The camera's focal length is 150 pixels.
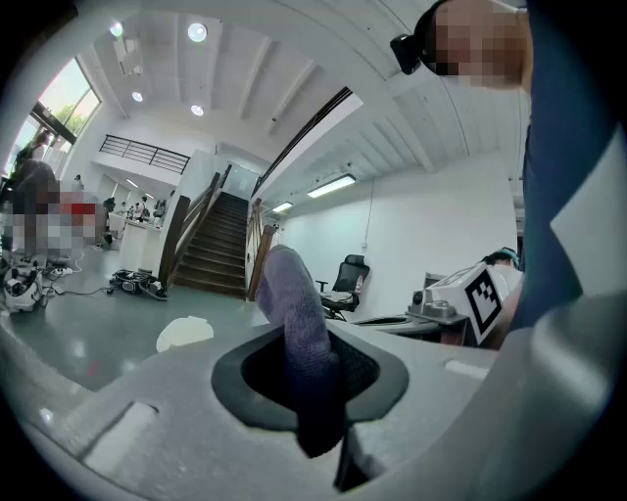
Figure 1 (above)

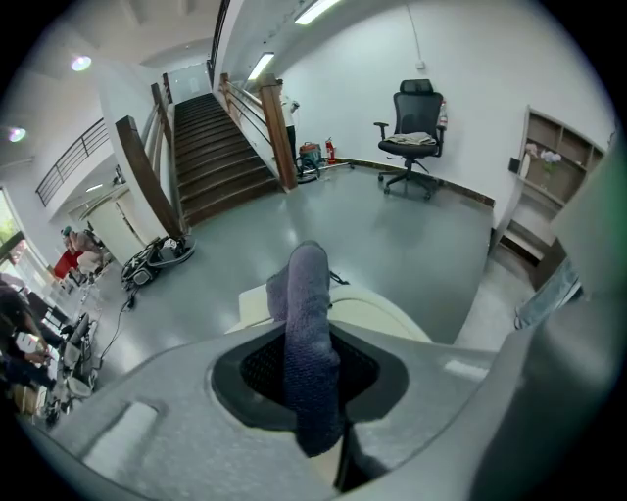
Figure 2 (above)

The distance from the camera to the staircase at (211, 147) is 1.78 metres.
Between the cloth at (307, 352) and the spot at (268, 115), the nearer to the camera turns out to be the cloth at (307, 352).
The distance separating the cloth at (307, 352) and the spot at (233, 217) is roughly 1.54 metres.
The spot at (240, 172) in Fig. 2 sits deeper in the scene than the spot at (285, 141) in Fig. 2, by 0.33 metres.
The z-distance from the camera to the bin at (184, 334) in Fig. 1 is 0.53 metres.
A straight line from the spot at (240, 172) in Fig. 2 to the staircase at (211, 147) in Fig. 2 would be 0.89 metres long.
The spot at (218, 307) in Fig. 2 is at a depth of 0.62 metres.
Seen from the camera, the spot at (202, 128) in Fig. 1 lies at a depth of 4.36 metres.
